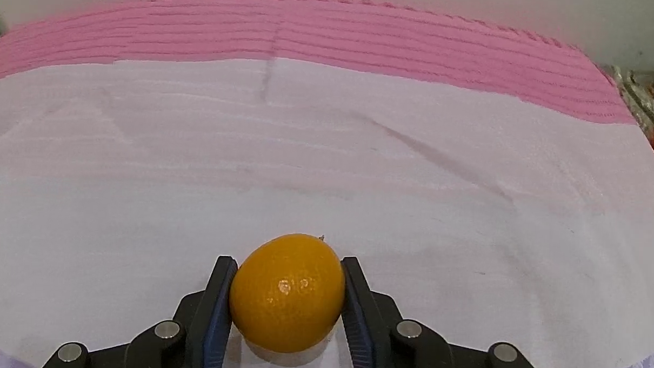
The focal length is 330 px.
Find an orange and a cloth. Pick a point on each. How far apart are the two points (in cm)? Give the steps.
Orange: at (287, 291), depth ≈ 9.5 cm
Cloth: at (494, 188), depth ≈ 17.8 cm
Gap across the image ≈ 13.2 cm
Depth gap = 17.8 - 9.5 = 8.3 cm
Total distance = √(gap across the image² + depth gap²) = √(13.2² + 8.3²) = 15.6 cm
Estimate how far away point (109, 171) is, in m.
0.18
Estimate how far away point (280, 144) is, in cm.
19.4
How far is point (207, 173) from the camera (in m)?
0.18
